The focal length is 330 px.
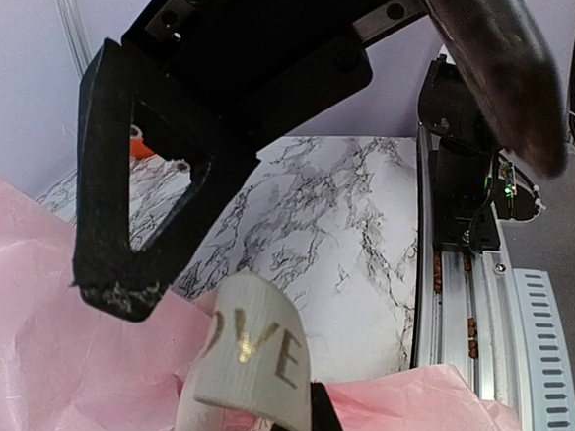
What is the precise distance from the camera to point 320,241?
1.086 feet

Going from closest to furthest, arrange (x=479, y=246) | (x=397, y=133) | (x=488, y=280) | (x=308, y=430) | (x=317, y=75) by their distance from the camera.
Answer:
(x=308, y=430) < (x=317, y=75) < (x=488, y=280) < (x=479, y=246) < (x=397, y=133)

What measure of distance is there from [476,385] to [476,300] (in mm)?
79

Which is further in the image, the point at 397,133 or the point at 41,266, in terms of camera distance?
the point at 397,133

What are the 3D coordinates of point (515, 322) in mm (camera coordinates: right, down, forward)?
(183, 85, 215)

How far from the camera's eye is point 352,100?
54.6cm

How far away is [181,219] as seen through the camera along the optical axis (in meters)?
0.082

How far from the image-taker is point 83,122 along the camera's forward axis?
0.238 feet

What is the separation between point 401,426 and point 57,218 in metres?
0.220

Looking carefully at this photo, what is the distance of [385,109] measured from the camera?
540 mm

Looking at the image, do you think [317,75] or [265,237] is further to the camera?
[265,237]

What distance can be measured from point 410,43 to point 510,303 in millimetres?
414

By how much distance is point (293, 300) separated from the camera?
0.906 feet

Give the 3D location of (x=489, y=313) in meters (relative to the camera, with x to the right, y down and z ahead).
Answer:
(0.164, 0.079, 0.228)

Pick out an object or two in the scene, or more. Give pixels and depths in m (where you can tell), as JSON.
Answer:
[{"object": "cream ribbon", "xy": [253, 359]}, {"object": "metal rail", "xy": [466, 315], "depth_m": 0.234}]

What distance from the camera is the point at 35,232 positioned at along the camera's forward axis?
14.8 cm

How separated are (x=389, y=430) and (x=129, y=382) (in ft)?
0.469

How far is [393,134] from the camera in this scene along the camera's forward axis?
56.3 cm
